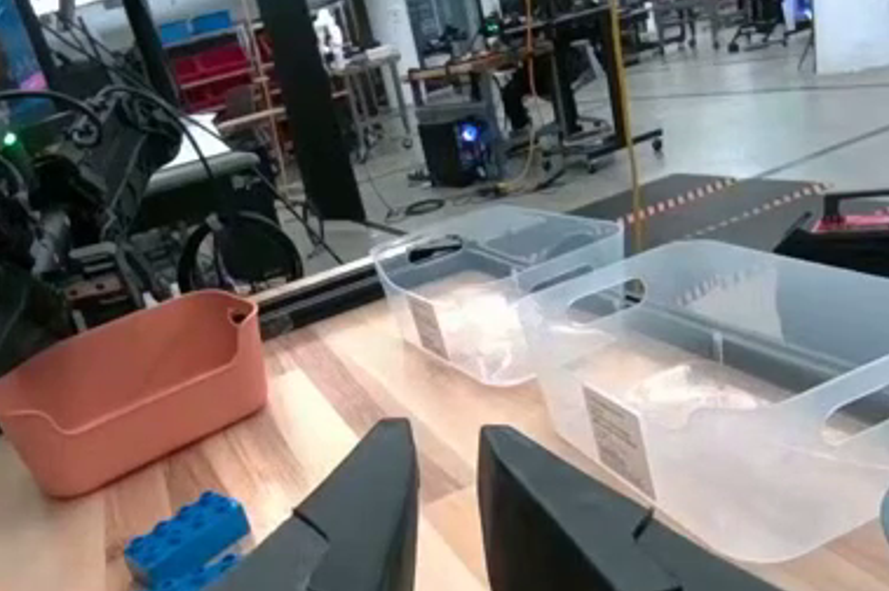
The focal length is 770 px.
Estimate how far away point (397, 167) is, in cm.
500.0
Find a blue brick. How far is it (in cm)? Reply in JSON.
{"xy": [205, 528], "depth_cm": 42.8}
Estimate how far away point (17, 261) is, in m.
0.545
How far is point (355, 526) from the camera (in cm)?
7.4
